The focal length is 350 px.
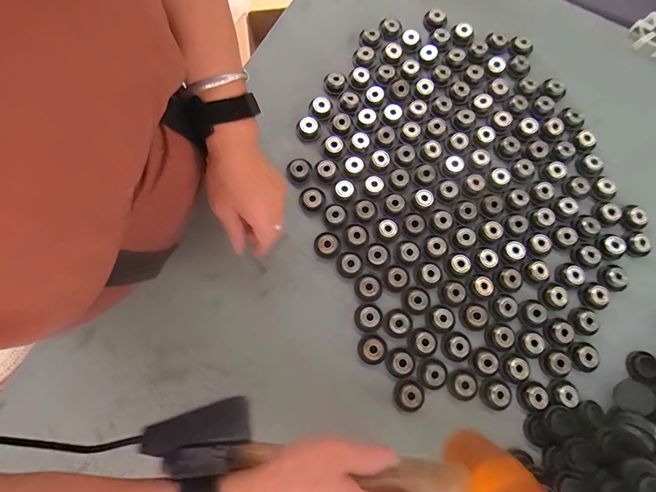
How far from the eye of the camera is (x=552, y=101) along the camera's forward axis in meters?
0.457

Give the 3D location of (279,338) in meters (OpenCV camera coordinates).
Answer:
(-0.052, 0.100, 0.377)

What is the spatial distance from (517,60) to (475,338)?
38.1 cm

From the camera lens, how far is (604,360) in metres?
0.391

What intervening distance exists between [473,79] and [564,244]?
0.803ft

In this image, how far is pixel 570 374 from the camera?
38.6 centimetres

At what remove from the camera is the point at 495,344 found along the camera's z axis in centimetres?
39.0

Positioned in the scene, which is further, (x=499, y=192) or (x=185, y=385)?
(x=499, y=192)

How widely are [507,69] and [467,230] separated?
25.2 cm

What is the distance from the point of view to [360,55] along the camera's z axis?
46.9 cm

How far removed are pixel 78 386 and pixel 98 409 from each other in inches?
1.27

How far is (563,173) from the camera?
432mm

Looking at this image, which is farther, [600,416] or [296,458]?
[600,416]

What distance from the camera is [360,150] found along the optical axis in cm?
43.9

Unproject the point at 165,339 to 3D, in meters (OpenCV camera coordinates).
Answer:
(-0.177, 0.102, 0.376)

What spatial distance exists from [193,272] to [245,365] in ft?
0.380

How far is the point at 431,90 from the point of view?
456mm

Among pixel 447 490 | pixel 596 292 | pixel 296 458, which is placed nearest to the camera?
pixel 296 458

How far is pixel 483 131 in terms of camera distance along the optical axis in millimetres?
449

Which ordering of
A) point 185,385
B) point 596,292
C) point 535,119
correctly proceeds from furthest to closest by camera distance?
point 535,119, point 596,292, point 185,385

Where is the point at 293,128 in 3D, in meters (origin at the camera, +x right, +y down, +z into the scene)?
(-0.044, -0.152, 0.450)

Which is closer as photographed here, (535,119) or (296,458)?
(296,458)

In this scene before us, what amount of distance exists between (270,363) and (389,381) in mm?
132
